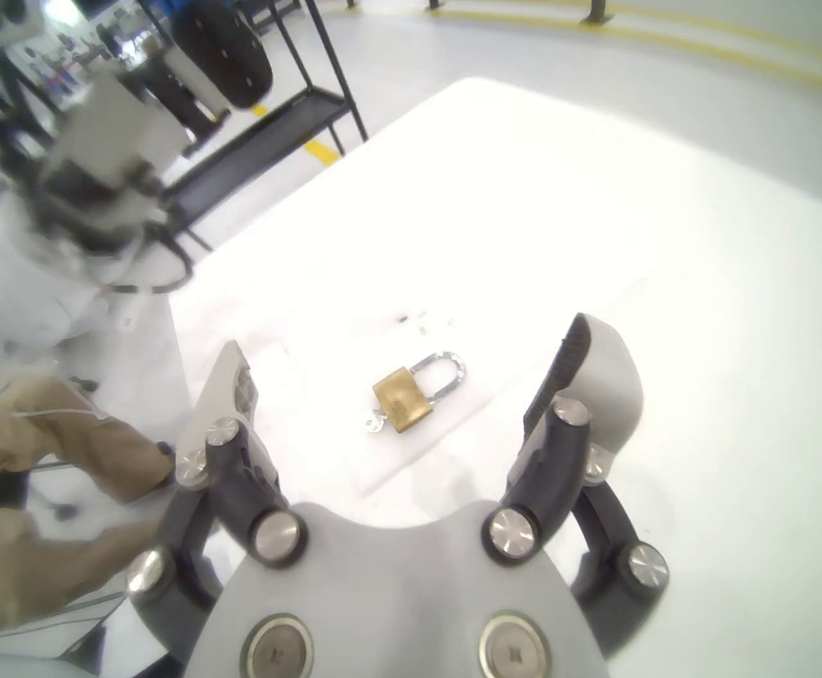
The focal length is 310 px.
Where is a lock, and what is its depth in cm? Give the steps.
Pixel: (403, 403)
Opposite edges: (365, 423), (461, 360)
Span in the image = √((461 - 365)² + (423 - 360)²) = 115 px
True span ≈ 9.8 cm
Distance = focal length · true span / span in the image = 310 · 9.8 / 115 = 26.4 cm
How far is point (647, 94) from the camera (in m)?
1.19
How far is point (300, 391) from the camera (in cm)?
29.5
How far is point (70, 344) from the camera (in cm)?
138.9
